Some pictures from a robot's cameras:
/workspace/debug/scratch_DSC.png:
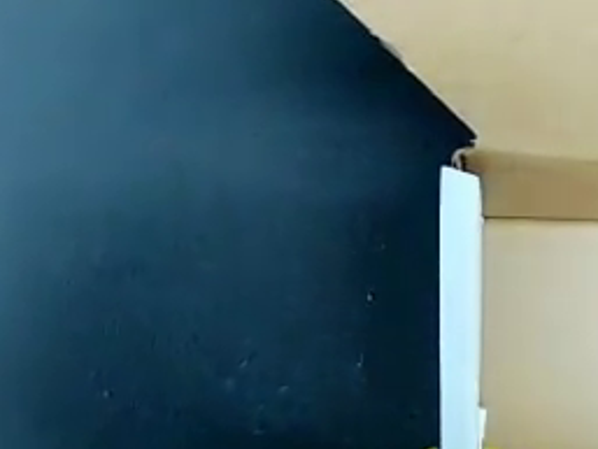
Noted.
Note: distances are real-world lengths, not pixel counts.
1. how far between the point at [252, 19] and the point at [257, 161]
around 4.6 centimetres
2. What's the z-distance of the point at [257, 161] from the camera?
around 13.1 centimetres
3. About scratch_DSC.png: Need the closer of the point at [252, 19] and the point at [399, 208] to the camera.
the point at [399, 208]
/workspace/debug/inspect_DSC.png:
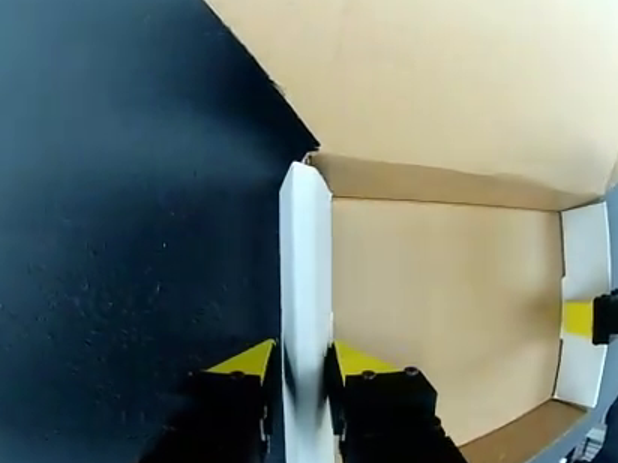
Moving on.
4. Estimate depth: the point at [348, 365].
around 8.9 centimetres
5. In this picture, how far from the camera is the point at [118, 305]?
around 10.2 centimetres
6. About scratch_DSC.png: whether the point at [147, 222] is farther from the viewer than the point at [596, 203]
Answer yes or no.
yes
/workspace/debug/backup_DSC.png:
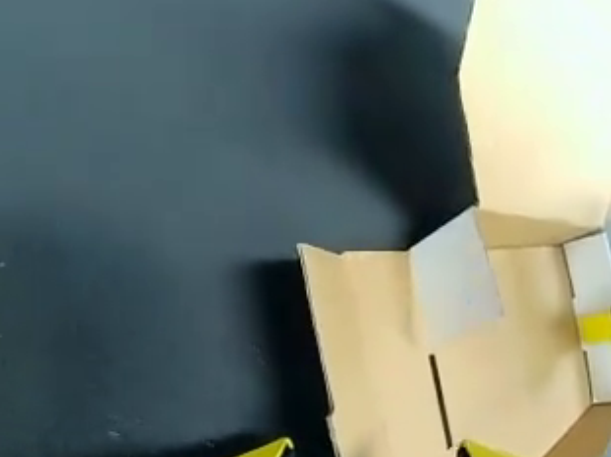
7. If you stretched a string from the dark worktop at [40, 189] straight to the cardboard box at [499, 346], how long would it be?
around 21.5 centimetres
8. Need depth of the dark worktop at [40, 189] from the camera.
around 10.0 centimetres
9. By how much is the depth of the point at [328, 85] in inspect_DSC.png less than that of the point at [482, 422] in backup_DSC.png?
9.0 centimetres
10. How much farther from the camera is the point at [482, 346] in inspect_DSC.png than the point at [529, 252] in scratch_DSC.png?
3.5 centimetres
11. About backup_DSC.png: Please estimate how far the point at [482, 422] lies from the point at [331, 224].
around 12.0 centimetres
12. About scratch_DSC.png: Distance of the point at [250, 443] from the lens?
around 12.0 centimetres
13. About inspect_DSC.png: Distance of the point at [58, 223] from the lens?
around 9.7 centimetres
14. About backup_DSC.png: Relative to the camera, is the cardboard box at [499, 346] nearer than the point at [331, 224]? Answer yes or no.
no
